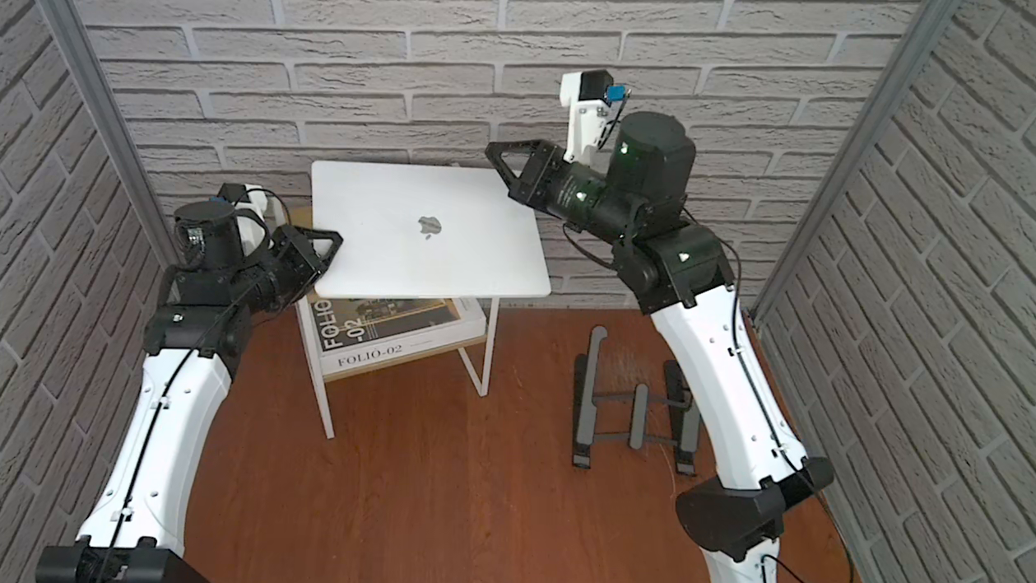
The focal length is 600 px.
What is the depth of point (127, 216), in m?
1.026
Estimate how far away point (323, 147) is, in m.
0.998
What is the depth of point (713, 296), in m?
0.532
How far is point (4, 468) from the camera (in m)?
0.738
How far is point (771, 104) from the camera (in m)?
0.935
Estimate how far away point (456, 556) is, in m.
0.905
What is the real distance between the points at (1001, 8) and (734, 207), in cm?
41.6
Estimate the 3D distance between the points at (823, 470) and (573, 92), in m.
0.432
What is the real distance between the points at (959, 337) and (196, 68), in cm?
112.8
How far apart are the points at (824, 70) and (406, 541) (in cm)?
95.2
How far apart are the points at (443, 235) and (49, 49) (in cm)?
60.2
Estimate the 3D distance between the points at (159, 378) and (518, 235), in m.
0.497
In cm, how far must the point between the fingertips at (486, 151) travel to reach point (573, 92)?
11.4
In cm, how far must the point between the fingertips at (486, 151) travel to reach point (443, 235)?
15.1
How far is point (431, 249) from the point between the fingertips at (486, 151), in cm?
15.9
